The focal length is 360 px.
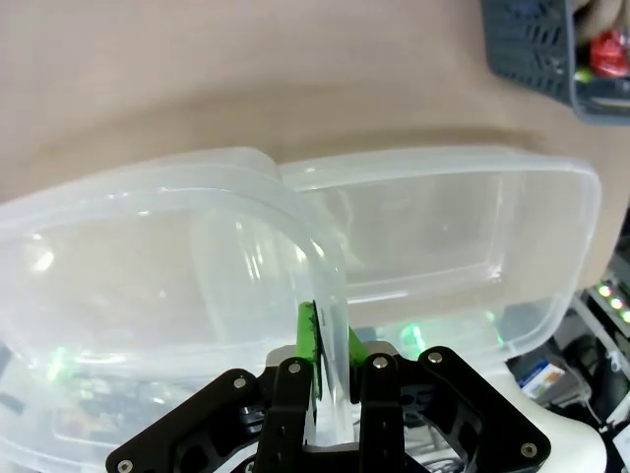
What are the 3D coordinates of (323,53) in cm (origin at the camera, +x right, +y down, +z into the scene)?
(0.6, -15.1, 25.7)

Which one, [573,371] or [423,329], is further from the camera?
[573,371]

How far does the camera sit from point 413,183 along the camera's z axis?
321mm

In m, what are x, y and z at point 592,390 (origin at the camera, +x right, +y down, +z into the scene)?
(1.972, 1.044, 1.843)

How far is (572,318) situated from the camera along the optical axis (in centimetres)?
179.1

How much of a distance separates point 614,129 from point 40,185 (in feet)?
2.101

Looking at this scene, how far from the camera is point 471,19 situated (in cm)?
24.5

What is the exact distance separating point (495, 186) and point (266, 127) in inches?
9.12

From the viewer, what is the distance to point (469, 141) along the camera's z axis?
0.303 metres

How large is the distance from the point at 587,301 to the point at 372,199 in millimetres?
2172

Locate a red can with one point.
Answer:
[610, 50]

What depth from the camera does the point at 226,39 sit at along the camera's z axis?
9.58 inches

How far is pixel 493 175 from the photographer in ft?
1.061

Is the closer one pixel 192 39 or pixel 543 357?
pixel 192 39

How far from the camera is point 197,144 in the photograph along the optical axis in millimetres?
285

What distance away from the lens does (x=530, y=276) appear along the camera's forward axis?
0.389 m

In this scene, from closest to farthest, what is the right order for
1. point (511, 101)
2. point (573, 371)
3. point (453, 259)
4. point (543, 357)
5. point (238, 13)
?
point (238, 13) → point (511, 101) → point (453, 259) → point (543, 357) → point (573, 371)

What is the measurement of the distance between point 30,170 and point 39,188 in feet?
0.072
